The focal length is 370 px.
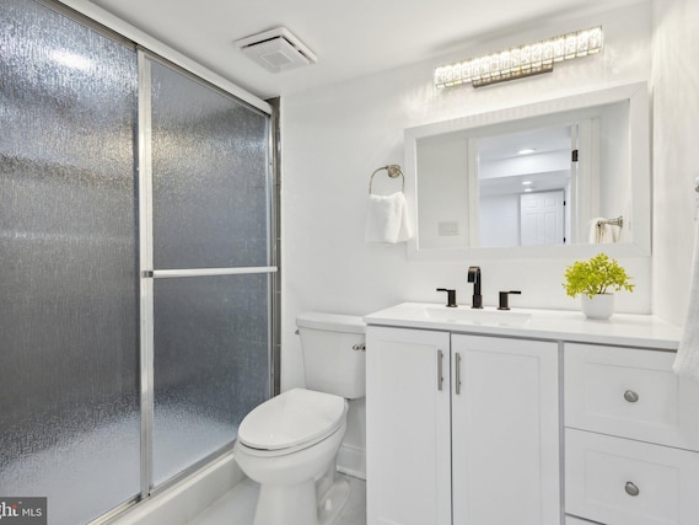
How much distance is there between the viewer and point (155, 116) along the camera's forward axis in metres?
1.61

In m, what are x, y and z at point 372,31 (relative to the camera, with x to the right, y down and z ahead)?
(0.10, -1.02, 1.62)

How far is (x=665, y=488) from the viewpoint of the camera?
3.31ft

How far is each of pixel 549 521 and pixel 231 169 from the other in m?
2.04

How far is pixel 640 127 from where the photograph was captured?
4.63ft

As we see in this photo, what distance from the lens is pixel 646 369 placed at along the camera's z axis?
103cm

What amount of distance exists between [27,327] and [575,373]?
5.75 feet

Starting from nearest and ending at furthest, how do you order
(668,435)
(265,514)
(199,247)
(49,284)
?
(668,435) < (49,284) < (265,514) < (199,247)

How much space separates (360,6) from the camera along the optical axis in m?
1.46

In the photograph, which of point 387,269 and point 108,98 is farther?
point 387,269

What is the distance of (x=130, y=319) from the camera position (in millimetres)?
1511

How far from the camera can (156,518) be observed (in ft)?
5.00

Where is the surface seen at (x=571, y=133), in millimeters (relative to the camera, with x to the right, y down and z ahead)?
(945, -547, 1536)

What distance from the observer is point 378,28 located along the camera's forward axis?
1600 mm

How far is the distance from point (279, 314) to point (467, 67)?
1.66m

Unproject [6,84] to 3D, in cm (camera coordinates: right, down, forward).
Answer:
(-107, -55, 115)

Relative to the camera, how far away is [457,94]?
1763 mm

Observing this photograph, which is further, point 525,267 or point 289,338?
point 289,338

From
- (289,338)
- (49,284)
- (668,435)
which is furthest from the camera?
(289,338)

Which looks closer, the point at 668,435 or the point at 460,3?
the point at 668,435

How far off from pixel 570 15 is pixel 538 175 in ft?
2.18

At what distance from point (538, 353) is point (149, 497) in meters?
1.64

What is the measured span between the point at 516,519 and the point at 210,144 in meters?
2.05
